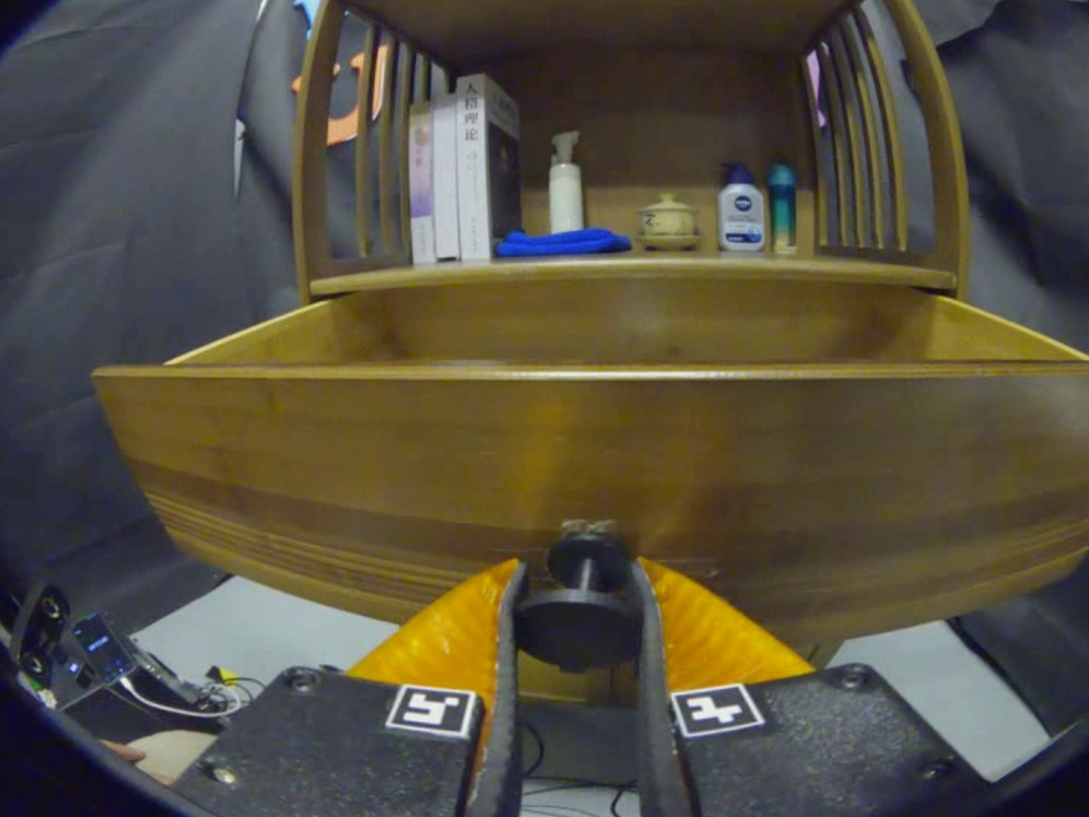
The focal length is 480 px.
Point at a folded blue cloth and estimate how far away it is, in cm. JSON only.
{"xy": [560, 241], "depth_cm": 54.8}
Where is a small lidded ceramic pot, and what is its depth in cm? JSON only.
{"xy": [669, 224], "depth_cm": 57.8}
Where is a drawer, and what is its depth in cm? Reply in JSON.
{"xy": [632, 473], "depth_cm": 14.9}
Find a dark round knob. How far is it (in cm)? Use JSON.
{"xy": [578, 606], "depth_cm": 10.8}
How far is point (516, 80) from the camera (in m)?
0.582
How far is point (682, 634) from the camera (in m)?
0.100
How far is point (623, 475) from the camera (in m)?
0.150
